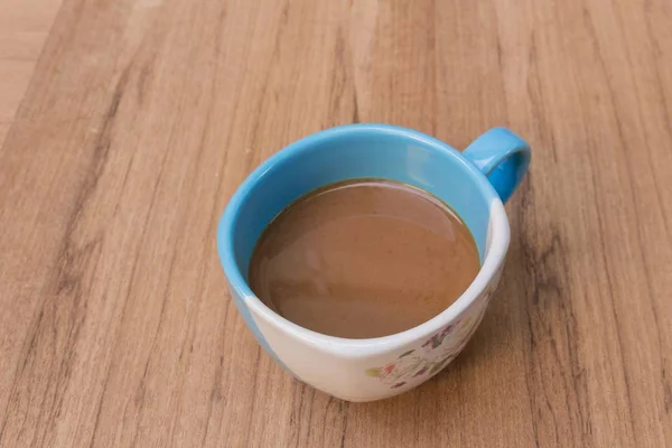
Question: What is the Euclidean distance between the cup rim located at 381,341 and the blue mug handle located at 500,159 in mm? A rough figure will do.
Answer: 86 mm

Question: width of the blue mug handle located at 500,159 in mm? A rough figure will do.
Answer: 19 mm

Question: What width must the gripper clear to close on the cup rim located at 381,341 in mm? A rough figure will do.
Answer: 93 mm

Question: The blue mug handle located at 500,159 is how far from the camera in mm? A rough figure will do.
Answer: 396 mm

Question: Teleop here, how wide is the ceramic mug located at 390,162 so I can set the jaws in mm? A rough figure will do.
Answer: 108 mm

